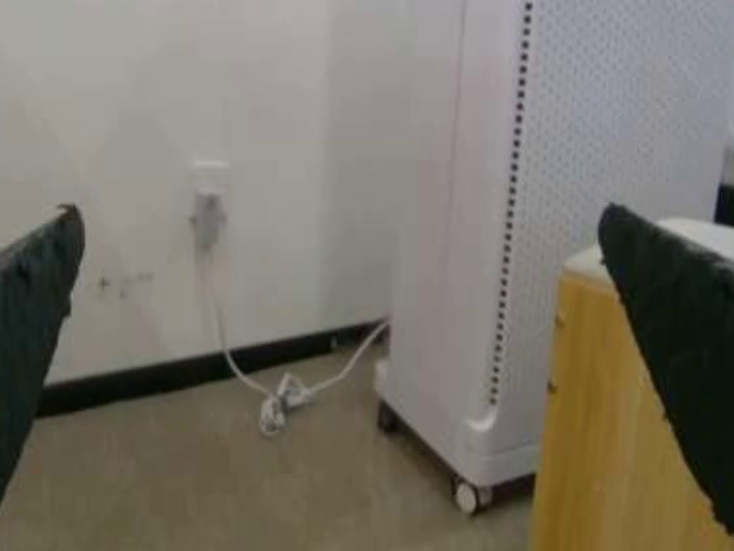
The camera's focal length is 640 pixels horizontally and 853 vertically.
**Camera-to-point [207, 426] range? [cm] Number only.**
126.3

**I want the one farther from the camera, point [611, 507] or point [499, 328].**
point [499, 328]

**which of point [252, 405] and point [453, 470] does the camera see from farther away**
point [252, 405]

